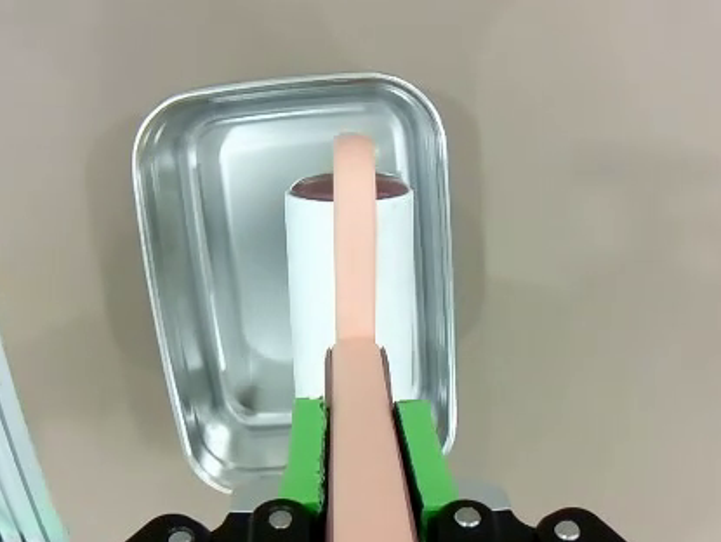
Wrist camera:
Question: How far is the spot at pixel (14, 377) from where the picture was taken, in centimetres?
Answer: It's roughly 32.7 cm from the lens.

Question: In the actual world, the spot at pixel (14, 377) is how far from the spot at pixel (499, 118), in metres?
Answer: roughly 0.303 m

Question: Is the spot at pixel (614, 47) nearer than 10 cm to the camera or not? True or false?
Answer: False.

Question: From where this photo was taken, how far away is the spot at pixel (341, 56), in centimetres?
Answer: The camera is 28.9 cm from the spot at pixel (341, 56).

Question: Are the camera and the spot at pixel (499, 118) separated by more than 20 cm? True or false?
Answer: True.

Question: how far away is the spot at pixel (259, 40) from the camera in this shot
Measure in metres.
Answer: 0.287 m from the camera.

